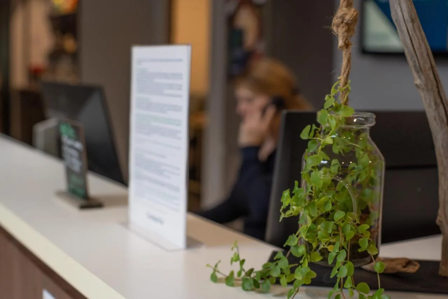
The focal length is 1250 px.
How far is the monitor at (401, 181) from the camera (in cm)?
183.2
